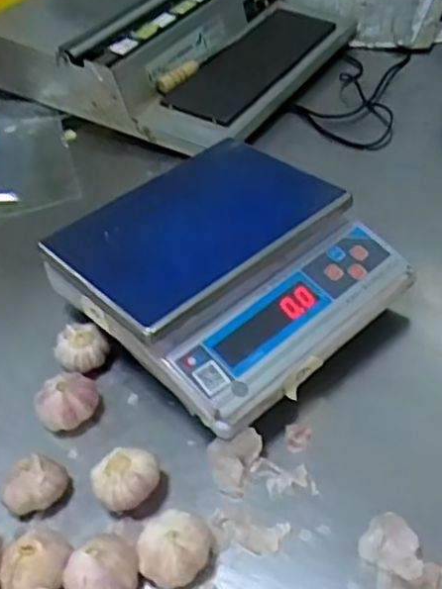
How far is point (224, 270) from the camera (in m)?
0.66
